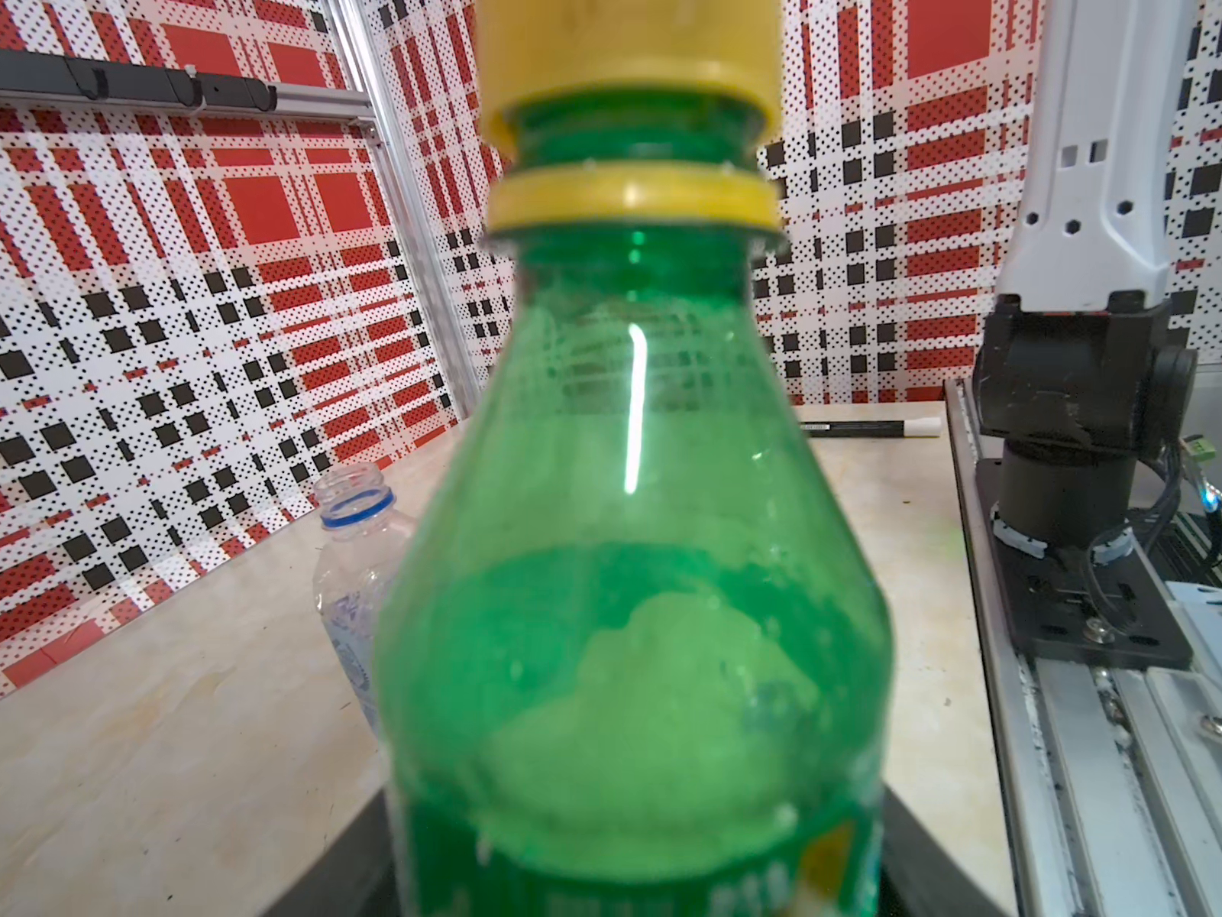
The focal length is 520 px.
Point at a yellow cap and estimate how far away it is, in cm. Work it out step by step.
Location: (528, 189)
Edges: (489, 197), (775, 196)
Size in pixels = sqrt((775 - 489)^2 + (197 - 196)^2) = 286 px
Actual size: about 3.5 cm
Depth = focal length * actual size / size in pixels = 520 * 3.5 / 286 = 6.4 cm
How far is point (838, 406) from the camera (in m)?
0.61
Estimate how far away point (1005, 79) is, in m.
0.49
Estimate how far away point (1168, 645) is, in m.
0.26
